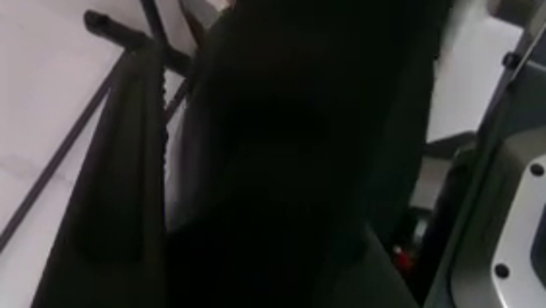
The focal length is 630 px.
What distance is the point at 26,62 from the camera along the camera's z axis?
4.074 feet

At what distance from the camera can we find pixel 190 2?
1.02m

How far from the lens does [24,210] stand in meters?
1.13

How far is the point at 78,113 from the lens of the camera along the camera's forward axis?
1.20 metres

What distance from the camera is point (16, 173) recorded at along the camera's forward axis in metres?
1.16

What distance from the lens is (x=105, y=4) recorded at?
129.0 centimetres

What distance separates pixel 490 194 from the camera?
0.39 metres
